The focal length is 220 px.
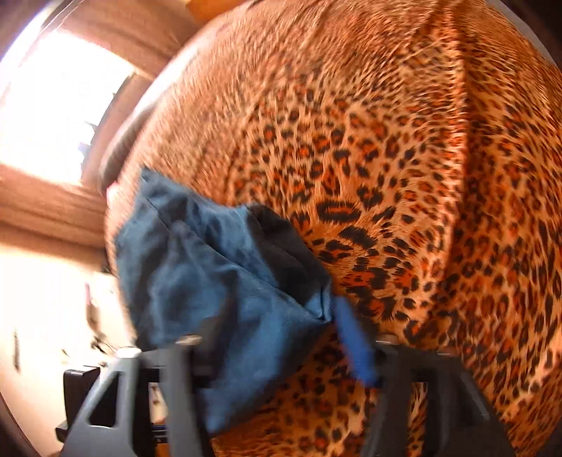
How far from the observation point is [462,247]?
0.11 m

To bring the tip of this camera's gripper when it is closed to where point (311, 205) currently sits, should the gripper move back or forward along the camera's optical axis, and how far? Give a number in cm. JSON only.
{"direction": "forward", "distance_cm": 4.9}

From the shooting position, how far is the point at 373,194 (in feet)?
0.49

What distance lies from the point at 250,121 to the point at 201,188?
0.11 meters

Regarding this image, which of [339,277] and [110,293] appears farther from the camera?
[110,293]

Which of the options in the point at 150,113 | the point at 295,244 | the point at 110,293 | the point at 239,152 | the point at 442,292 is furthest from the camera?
the point at 110,293

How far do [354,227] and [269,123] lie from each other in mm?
160

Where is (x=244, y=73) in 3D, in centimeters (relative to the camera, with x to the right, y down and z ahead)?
(-7.3, -29.0, 28.7)

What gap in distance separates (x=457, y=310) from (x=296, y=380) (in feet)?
0.47

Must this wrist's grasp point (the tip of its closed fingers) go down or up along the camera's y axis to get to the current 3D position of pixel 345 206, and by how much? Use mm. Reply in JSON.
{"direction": "up", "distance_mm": 63}

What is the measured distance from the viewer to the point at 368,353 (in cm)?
6.8

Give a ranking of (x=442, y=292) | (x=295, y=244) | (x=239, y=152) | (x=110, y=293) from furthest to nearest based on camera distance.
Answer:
(x=110, y=293), (x=239, y=152), (x=295, y=244), (x=442, y=292)

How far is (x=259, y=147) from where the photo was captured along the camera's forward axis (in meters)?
0.23

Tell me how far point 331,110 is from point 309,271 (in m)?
0.16

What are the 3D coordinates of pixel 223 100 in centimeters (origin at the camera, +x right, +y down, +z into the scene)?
(-10.7, -23.7, 29.7)

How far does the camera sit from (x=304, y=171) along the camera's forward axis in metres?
0.19

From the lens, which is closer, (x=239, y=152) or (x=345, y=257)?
(x=345, y=257)

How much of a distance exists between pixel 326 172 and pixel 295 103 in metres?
0.10

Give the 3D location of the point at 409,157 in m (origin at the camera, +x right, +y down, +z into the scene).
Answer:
(0.095, -0.064, 0.138)

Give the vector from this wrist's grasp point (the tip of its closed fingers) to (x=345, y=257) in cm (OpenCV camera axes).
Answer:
(4.3, -2.4, 2.6)

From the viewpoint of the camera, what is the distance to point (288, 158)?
0.20 metres

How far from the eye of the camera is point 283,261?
0.15 m

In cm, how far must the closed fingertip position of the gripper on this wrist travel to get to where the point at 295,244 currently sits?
4.8

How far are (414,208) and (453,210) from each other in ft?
0.10

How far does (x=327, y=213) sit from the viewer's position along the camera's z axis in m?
0.17

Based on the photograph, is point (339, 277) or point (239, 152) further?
point (239, 152)

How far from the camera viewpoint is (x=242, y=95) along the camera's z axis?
0.883ft
